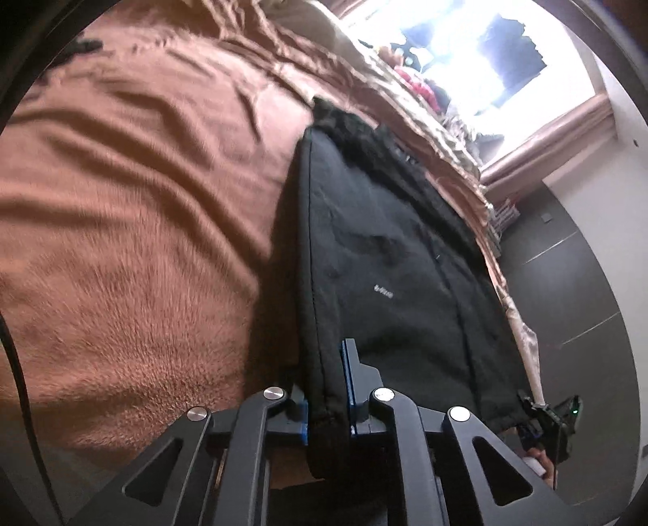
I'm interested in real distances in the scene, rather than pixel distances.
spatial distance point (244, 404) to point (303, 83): 65.1 centimetres.
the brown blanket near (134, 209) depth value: 10.5 centimetres.
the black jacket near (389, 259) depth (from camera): 24.1 centimetres.
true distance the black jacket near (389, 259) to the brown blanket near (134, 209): 21.9 centimetres.
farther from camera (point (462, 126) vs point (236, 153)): Point (462, 126).
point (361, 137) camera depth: 37.1 centimetres.
